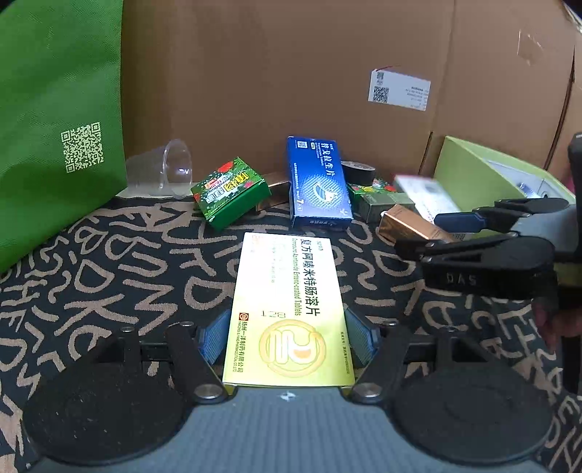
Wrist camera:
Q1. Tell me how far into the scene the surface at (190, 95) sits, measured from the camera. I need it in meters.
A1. The depth is 0.247 m.

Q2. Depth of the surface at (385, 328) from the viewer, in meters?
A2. 0.101 m.

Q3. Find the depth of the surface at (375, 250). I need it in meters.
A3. About 0.236 m.

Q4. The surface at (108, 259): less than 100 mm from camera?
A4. No

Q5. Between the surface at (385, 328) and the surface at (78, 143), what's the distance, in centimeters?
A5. ~27.5 cm

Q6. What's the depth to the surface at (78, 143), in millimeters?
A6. That's 180 mm.

